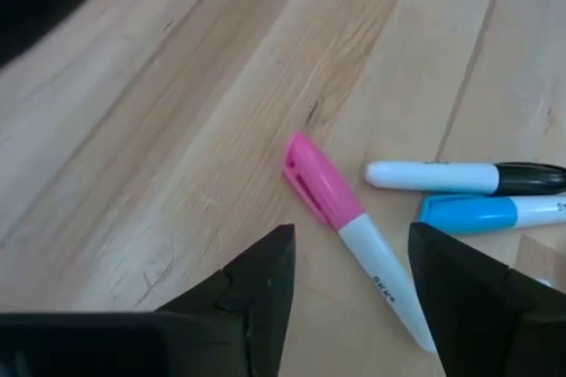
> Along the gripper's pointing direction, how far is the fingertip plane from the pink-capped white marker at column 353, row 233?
0.5 inches
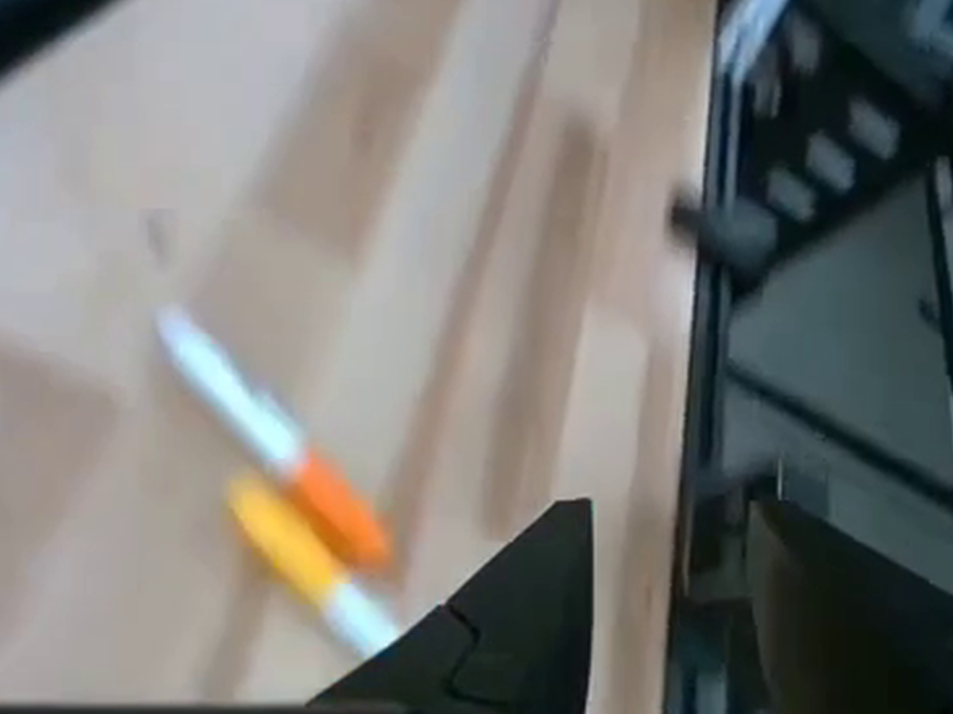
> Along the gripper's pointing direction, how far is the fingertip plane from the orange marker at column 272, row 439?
4.6 inches
